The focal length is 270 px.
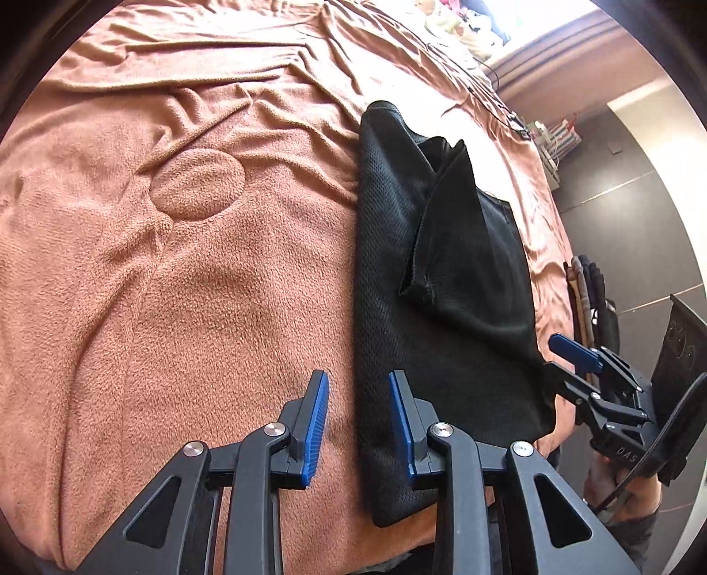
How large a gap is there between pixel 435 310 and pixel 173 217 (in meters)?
0.16

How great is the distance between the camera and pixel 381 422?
0.13m

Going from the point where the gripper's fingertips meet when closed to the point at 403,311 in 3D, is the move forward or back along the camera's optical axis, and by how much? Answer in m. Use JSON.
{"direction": "forward", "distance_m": 0.023}

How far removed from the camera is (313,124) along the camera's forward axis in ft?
0.54

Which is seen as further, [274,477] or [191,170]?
[191,170]

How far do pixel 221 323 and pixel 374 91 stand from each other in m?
0.30

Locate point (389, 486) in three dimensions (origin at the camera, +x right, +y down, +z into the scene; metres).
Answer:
(0.018, 0.094, 0.118)

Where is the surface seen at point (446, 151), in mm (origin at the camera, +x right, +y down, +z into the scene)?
(73, -125, 184)

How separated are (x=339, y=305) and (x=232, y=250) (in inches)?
2.52

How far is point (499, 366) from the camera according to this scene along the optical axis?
0.20m

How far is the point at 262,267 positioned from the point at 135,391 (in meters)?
0.09

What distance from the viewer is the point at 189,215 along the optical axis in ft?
0.37

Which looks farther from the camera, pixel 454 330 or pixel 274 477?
pixel 454 330

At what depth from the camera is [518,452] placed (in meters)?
0.06

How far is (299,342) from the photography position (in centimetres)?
13.0

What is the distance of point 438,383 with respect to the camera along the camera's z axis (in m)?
0.16

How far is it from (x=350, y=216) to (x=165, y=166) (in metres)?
0.12

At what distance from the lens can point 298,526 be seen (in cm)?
10.1

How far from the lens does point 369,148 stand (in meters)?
0.17

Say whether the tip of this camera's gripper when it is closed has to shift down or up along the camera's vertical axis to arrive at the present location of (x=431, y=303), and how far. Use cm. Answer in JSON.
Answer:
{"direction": "up", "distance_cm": 3.7}

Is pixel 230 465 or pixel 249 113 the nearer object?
pixel 230 465

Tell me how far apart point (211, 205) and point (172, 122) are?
0.07 meters

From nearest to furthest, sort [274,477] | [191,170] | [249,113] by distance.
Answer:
[274,477] → [191,170] → [249,113]

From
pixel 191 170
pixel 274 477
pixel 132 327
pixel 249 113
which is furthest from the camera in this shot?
pixel 249 113

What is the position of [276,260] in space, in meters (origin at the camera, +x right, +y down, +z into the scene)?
(-0.040, -0.024, 0.132)

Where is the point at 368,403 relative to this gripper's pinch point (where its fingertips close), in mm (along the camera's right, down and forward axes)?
(7, 15, 2)

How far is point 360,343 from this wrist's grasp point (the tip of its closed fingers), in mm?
19
